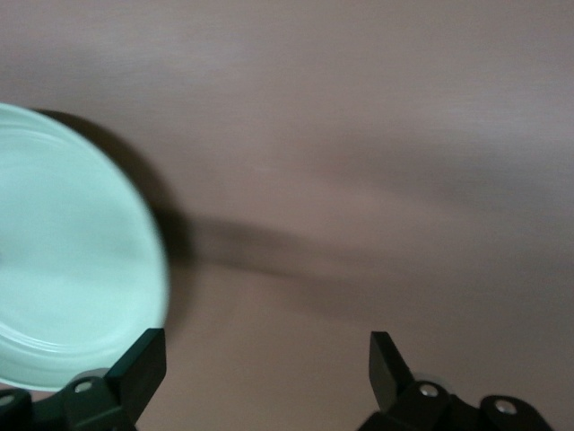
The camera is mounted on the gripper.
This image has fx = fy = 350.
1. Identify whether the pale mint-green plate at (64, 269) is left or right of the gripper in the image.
left
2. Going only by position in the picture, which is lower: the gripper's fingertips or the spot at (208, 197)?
the gripper's fingertips
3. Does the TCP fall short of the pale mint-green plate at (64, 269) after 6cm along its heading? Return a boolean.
true
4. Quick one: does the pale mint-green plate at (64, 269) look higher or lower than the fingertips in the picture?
higher
